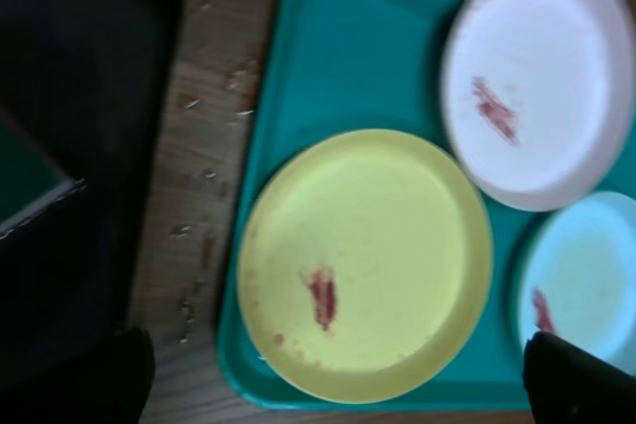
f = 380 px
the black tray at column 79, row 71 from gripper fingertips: 21.2 cm
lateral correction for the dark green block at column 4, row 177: left by 15.9 cm
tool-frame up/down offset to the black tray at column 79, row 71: up by 5.1 cm
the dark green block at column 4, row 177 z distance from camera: 18.0 cm
